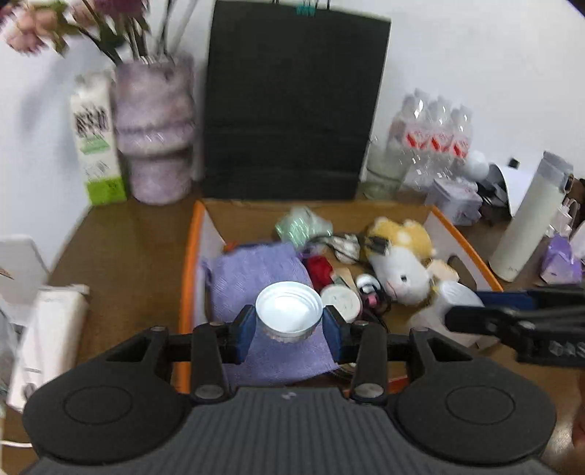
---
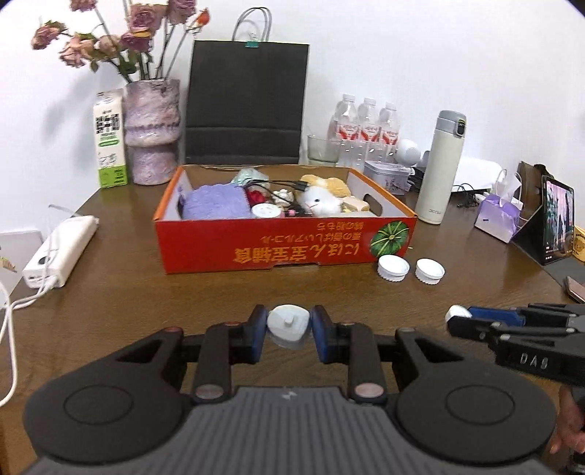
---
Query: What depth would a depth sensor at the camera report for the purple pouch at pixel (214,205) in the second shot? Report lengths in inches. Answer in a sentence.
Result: The purple pouch at pixel (214,205) in the second shot sits 14.6 inches from the camera.
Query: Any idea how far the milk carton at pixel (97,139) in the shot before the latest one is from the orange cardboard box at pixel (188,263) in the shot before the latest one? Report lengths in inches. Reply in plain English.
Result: Straight-line distance, the milk carton at pixel (97,139) in the shot before the latest one to the orange cardboard box at pixel (188,263) in the shot before the latest one: 11.8 inches.
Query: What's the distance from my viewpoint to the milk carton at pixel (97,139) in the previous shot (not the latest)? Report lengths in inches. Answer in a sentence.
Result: The range from the camera to the milk carton at pixel (97,139) in the previous shot (not the latest) is 12.9 inches.
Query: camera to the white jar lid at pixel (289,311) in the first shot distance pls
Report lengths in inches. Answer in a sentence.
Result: From the look of it, the white jar lid at pixel (289,311) in the first shot is 6.0 inches from the camera.
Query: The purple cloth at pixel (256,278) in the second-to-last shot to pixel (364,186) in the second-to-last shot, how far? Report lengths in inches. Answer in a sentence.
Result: The purple cloth at pixel (256,278) in the second-to-last shot and pixel (364,186) in the second-to-last shot are 13.4 inches apart.
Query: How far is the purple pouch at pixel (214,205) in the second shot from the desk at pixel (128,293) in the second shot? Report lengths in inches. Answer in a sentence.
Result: A string stretched from the purple pouch at pixel (214,205) in the second shot to the desk at pixel (128,293) in the second shot would measure 6.7 inches.
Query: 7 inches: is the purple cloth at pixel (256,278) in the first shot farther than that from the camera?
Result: yes
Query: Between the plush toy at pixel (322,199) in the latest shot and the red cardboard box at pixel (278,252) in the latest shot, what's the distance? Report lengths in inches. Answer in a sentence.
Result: The distance from the plush toy at pixel (322,199) in the latest shot to the red cardboard box at pixel (278,252) in the latest shot is 5.7 inches.
